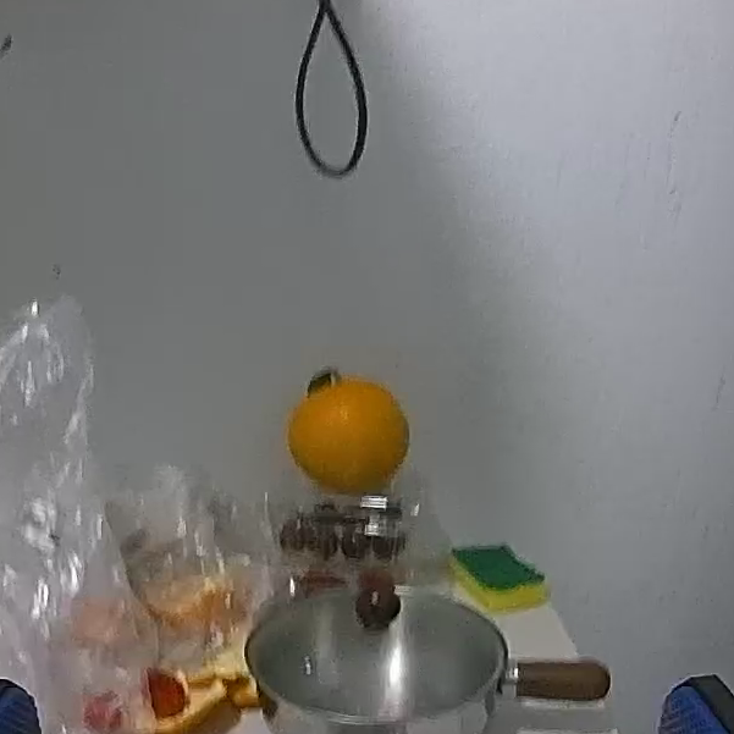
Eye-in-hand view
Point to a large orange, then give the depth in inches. (x=348, y=432), 22.4 inches
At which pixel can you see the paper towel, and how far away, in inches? I don't see a paper towel.
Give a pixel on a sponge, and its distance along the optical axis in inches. (x=497, y=579), 26.0 inches
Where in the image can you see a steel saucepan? (x=379, y=689)
